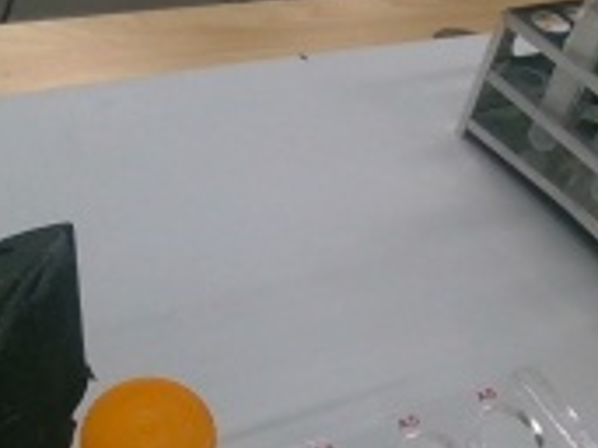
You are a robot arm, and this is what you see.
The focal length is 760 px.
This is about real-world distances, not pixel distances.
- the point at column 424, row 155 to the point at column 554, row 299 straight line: 10 cm
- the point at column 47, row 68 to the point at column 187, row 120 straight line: 11 cm
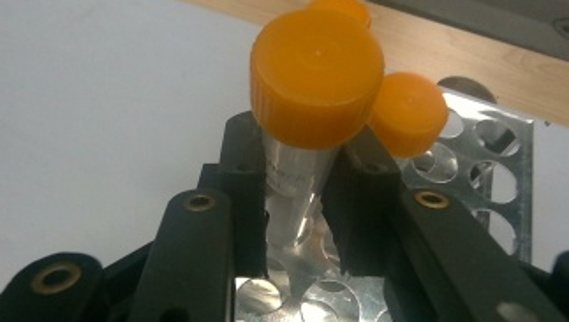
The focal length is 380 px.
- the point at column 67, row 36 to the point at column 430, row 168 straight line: 27 cm
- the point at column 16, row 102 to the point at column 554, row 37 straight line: 176 cm
